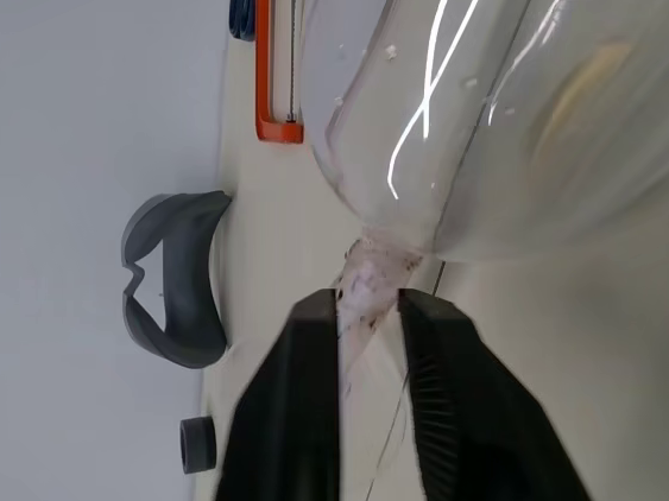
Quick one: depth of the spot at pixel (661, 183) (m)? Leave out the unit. 0.090
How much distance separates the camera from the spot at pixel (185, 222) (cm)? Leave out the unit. 42.0
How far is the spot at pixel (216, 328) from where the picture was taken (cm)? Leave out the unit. 44.8
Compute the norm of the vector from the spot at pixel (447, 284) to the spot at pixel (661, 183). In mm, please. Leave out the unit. 51
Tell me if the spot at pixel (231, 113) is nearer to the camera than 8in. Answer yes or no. No.
